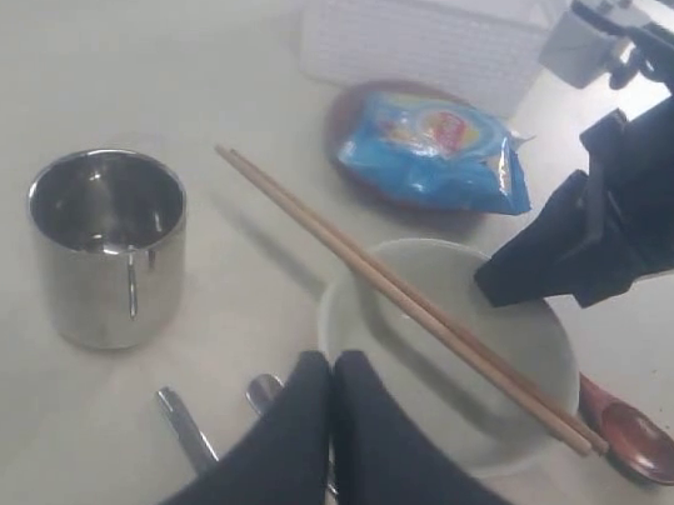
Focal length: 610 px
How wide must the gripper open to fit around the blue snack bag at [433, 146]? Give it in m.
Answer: 0.126m
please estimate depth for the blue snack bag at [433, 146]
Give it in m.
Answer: 0.429m
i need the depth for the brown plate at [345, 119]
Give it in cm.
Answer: 47.1cm
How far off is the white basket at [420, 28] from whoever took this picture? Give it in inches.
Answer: 20.0in
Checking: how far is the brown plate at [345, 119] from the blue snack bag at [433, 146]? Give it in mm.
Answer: 79mm
